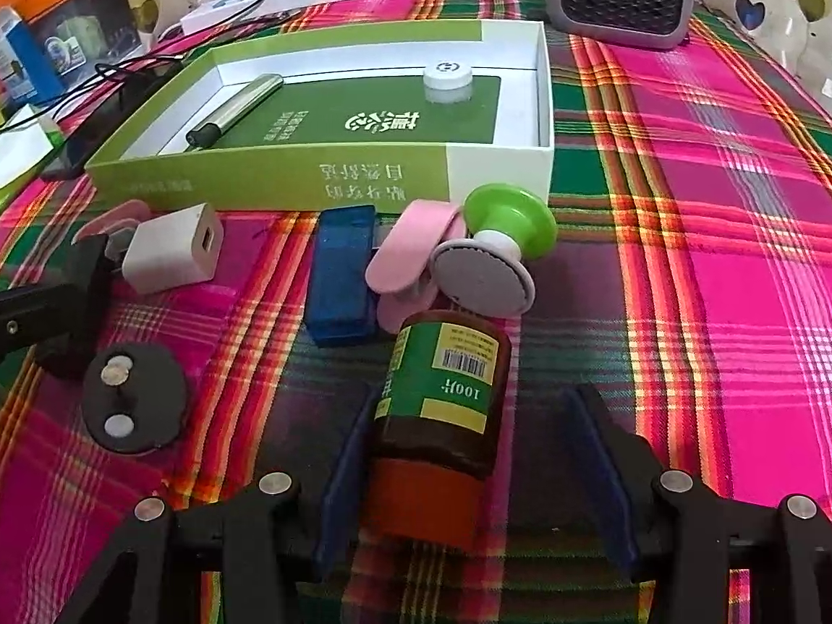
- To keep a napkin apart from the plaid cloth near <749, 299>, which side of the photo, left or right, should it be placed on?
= left
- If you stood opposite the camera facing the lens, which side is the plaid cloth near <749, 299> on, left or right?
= left
